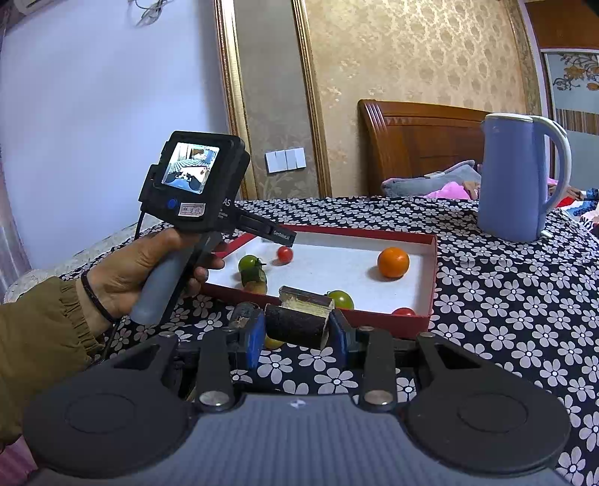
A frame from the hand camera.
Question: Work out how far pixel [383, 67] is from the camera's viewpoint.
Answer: Approx. 47.4 inches

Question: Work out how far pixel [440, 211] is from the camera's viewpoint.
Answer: Approx. 22.6 inches

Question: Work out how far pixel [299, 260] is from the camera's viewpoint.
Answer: Approx. 17.4 inches

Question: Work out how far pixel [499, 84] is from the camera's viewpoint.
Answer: Approx. 58.2 inches

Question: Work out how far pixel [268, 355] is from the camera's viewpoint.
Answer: Approx. 10.2 inches

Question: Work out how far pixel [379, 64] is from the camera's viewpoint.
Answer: Approx. 46.9 inches

